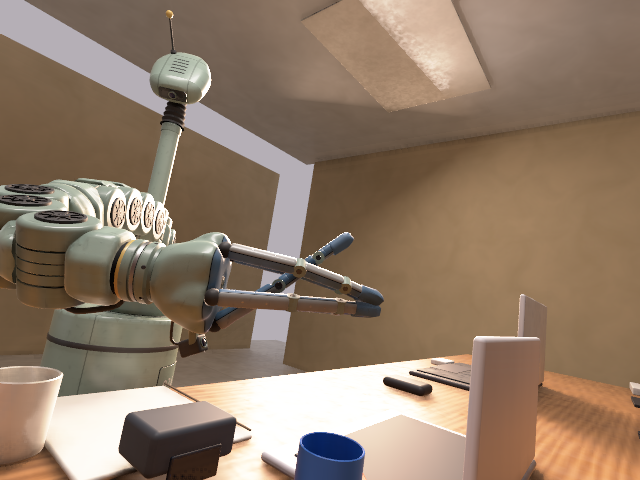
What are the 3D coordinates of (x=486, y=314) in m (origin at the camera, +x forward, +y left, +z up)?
(3.491, -1.645, -0.736)

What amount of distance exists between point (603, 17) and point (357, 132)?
2.428m

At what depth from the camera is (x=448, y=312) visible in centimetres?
371.9

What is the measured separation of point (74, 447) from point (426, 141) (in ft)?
14.222

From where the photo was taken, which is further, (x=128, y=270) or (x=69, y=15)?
(x=69, y=15)

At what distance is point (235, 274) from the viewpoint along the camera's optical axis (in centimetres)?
553.1

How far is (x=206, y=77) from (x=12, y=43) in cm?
377.6

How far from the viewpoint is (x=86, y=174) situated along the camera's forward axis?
392.9 centimetres

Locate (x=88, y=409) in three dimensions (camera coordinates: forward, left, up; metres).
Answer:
(0.593, 0.388, -0.284)

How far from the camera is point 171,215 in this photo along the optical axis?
15.428ft

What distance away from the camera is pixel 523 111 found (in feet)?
10.987

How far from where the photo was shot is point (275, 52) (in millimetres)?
3041

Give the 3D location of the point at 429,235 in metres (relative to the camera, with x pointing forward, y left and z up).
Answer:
(4.029, -1.248, 0.051)

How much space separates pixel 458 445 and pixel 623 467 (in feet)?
1.238

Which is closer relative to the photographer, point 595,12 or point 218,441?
point 218,441

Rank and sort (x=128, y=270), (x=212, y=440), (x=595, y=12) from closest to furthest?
(x=128, y=270), (x=212, y=440), (x=595, y=12)

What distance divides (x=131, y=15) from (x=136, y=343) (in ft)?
10.213

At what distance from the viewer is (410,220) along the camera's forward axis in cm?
421.6

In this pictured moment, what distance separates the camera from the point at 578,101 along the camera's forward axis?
308.6cm

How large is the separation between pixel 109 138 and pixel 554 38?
440.1cm

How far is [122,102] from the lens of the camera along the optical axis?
4.206m

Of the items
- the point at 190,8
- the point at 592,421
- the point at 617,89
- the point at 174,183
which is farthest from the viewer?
the point at 174,183

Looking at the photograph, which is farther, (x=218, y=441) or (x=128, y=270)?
(x=218, y=441)
